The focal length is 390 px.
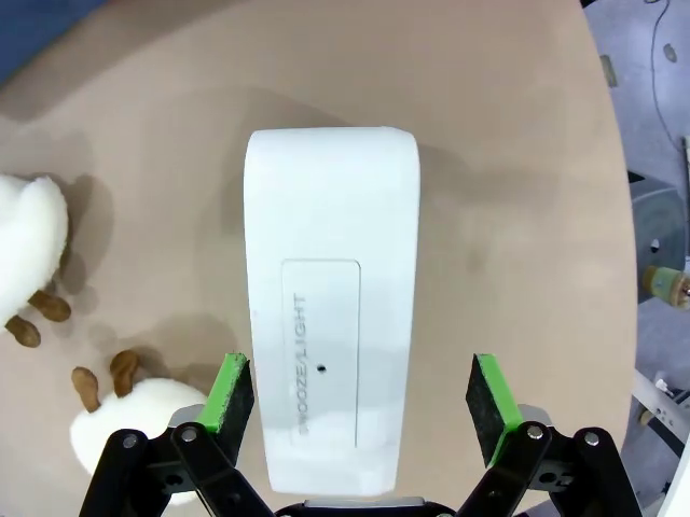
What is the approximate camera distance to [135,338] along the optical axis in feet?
0.599

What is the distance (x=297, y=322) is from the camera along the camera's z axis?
10.5cm

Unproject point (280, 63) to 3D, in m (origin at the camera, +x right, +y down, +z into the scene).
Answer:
(-0.028, -0.089, 0.153)

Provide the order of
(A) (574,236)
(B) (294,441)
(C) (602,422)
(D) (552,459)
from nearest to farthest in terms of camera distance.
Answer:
(D) (552,459) → (B) (294,441) → (A) (574,236) → (C) (602,422)

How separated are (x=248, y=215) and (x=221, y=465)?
6.4 cm

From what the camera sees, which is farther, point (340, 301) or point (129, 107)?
point (129, 107)

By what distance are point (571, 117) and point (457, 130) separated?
0.067 m

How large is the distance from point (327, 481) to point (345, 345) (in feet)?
0.185

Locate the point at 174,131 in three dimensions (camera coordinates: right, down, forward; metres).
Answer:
(-0.077, -0.061, 0.157)

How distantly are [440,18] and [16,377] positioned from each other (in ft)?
1.079

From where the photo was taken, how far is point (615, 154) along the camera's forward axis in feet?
0.569

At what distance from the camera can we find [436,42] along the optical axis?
0.154m

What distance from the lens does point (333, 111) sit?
16.1 centimetres

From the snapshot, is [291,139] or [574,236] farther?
[574,236]

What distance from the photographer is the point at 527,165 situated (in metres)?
0.172

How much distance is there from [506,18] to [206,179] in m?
0.163

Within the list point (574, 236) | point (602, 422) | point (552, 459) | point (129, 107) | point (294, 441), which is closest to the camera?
point (552, 459)

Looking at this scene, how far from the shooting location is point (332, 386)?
0.364ft

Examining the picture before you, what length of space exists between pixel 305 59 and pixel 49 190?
0.413 feet

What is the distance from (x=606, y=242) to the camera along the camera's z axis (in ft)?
0.613

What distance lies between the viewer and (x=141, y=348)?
7.24 inches

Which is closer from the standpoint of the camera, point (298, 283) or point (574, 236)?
point (298, 283)

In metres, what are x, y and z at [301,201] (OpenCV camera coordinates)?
(-0.011, -0.016, 0.098)
